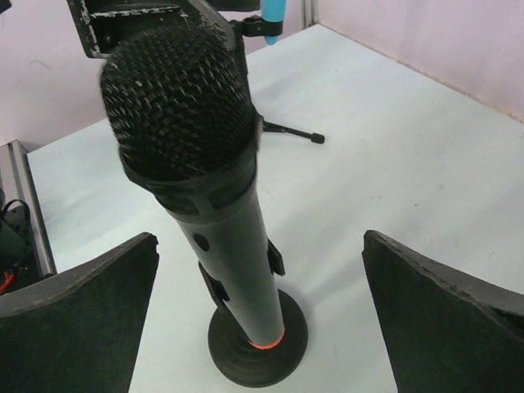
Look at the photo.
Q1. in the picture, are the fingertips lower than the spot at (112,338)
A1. No.

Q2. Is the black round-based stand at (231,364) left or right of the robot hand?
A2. From what I can see, left.

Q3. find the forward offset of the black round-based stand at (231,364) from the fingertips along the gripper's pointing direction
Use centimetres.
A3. Around 1.7 centimetres to go.

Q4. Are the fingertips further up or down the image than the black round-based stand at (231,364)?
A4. The fingertips are further up in the image.

